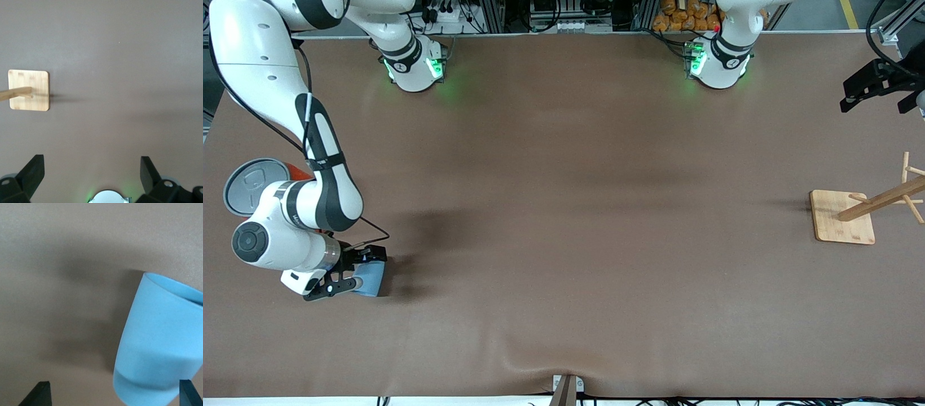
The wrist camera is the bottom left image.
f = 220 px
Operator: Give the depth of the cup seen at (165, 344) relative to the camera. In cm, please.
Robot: 14.7 cm.
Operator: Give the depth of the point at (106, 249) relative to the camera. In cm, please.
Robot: 20.9 cm.
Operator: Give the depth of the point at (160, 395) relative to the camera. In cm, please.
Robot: 16.7 cm.
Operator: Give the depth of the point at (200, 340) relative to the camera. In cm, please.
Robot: 14.2 cm.
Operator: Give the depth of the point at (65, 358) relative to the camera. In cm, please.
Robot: 24.1 cm.
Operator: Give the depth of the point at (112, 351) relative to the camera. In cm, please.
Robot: 22.8 cm.
